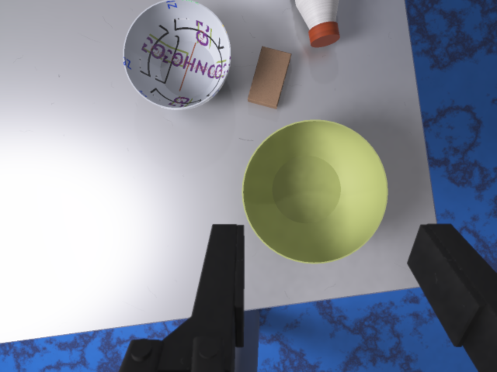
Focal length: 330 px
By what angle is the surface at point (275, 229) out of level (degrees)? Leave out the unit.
52
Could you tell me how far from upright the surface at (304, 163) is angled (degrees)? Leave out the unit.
90
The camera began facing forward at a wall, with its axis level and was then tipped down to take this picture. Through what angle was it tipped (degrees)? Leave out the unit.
87
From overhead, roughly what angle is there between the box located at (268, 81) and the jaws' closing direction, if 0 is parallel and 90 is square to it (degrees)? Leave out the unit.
74
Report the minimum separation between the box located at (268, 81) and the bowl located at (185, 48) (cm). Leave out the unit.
3.1
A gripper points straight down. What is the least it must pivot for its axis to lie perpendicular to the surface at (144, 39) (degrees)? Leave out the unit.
65
